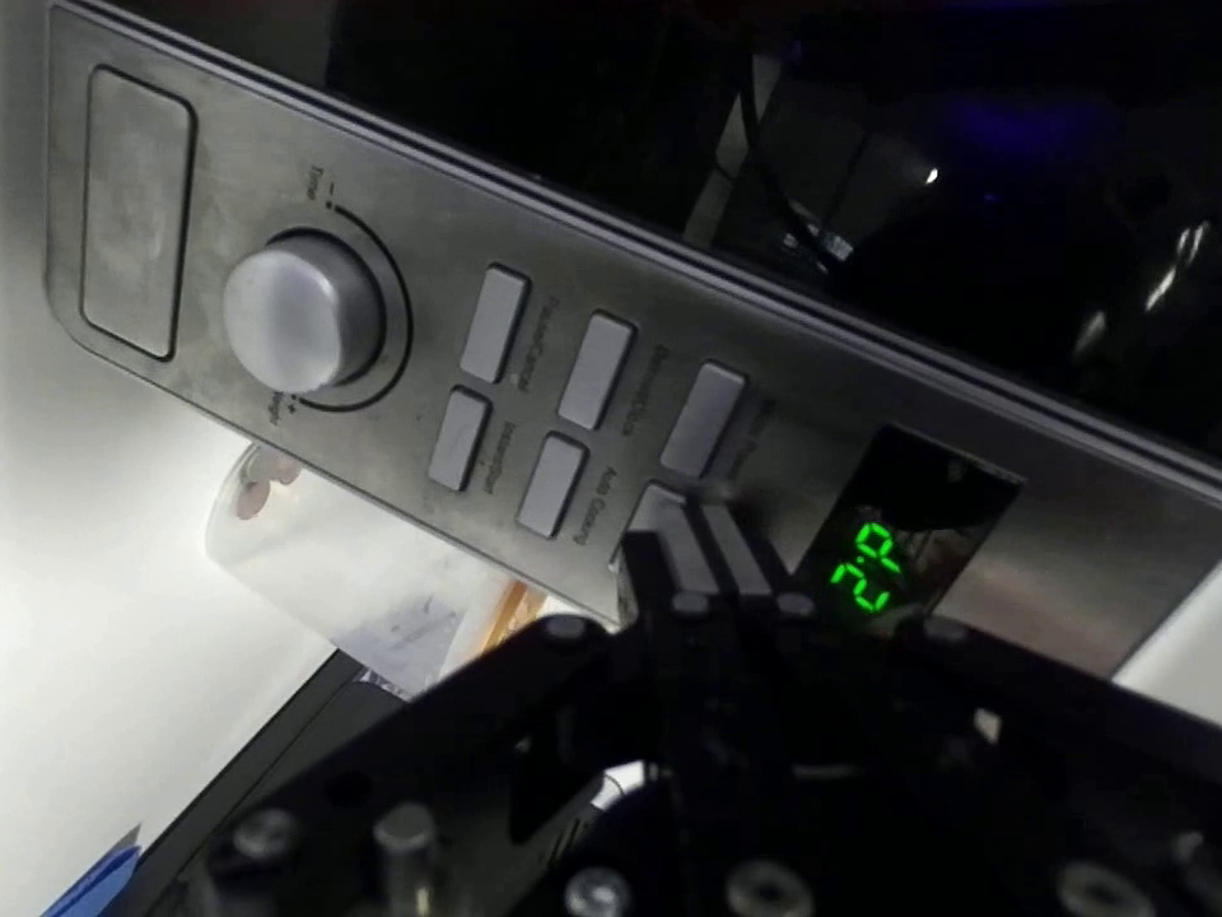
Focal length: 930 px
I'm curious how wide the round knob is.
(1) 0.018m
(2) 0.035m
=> 2
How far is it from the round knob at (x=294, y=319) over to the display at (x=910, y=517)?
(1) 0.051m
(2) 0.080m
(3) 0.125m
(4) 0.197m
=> 3
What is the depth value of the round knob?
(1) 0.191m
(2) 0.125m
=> 1
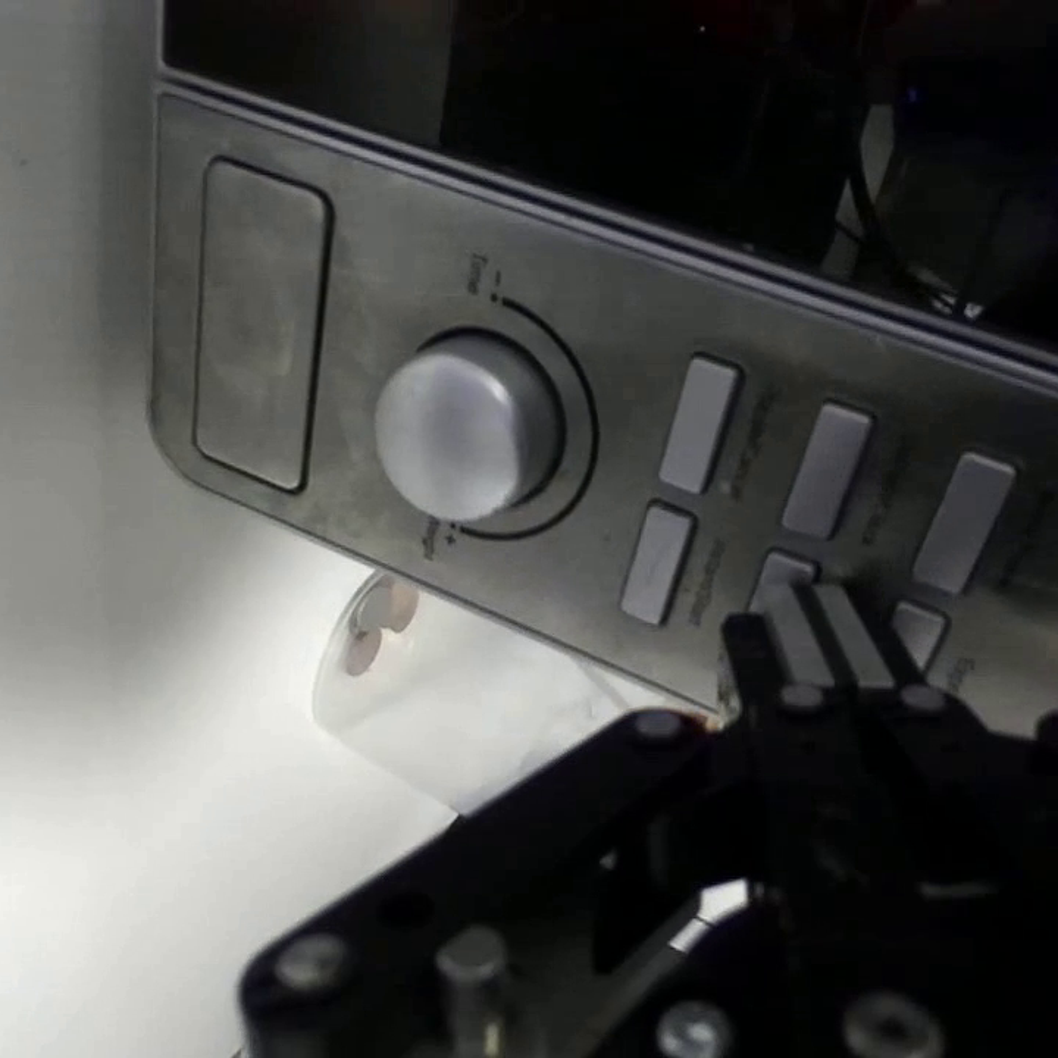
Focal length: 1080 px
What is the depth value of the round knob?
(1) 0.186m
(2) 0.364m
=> 1
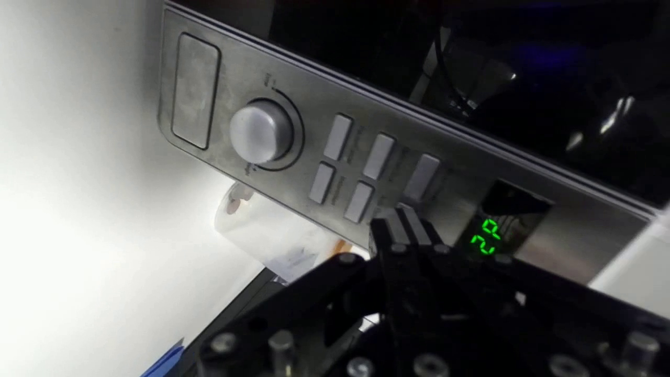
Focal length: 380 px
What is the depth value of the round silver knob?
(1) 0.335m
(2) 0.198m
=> 2
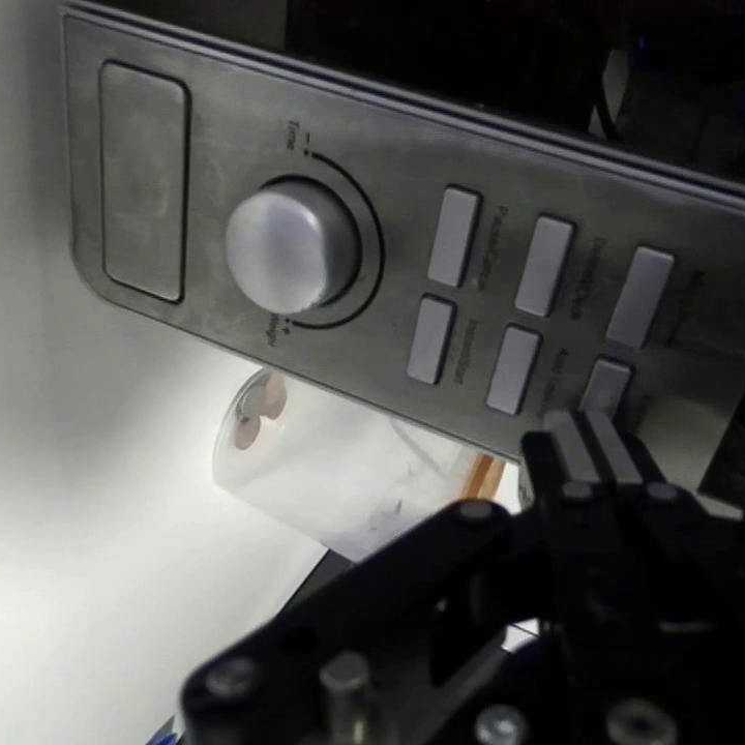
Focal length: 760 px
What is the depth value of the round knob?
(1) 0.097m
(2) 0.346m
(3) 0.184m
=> 3
